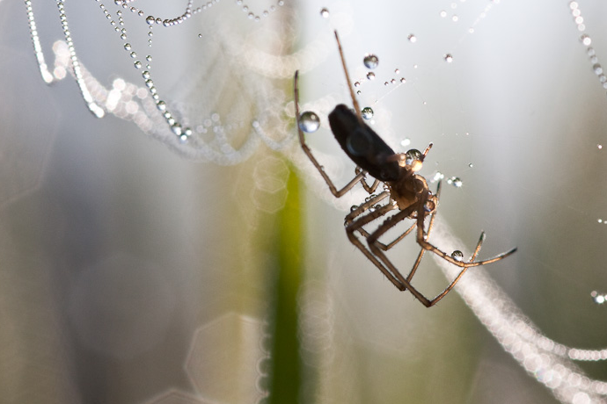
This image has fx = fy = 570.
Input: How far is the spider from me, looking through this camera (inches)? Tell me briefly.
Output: It's about 1.3 in away.
